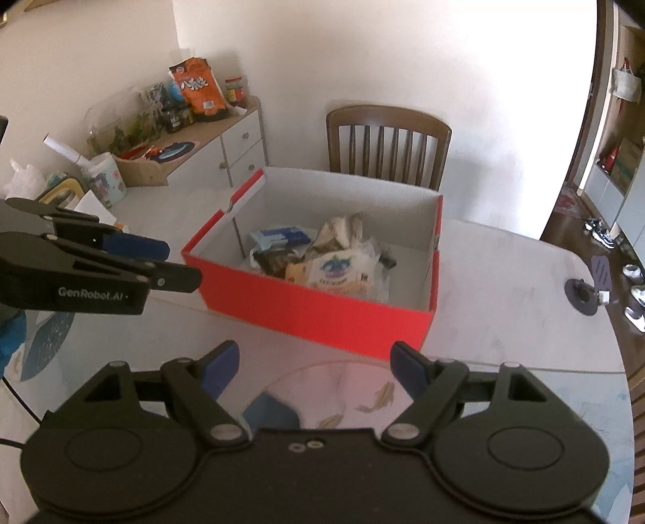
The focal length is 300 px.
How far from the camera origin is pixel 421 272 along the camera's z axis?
42.4 centimetres

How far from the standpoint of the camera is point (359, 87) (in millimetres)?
923

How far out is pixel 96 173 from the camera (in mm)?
557

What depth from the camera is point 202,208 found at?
57.7 cm

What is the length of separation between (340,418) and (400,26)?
1090mm

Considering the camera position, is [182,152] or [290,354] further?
[182,152]

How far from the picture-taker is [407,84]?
86.4 centimetres

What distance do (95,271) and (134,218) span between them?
0.568 metres

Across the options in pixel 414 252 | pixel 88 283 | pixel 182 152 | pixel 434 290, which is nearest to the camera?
pixel 88 283

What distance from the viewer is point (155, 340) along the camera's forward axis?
14.41 inches

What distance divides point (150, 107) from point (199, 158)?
33.8 centimetres

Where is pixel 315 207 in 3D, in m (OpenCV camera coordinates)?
(-0.001, -0.106, 0.469)

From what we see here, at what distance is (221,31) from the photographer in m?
0.838

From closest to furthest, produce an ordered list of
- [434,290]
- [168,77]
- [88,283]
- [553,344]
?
[88,283], [434,290], [553,344], [168,77]

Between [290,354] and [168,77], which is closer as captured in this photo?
[290,354]

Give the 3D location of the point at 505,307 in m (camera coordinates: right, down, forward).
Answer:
(0.276, 0.047, 0.373)

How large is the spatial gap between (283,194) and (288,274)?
0.163 m

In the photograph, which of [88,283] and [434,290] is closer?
[88,283]

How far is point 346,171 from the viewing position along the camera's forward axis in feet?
3.780

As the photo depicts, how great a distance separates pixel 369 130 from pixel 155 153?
2.477 feet

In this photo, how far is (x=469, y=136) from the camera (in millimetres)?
927

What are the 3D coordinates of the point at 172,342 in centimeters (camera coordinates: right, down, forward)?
(-19.2, 9.0, 36.4)

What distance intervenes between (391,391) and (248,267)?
0.895 feet
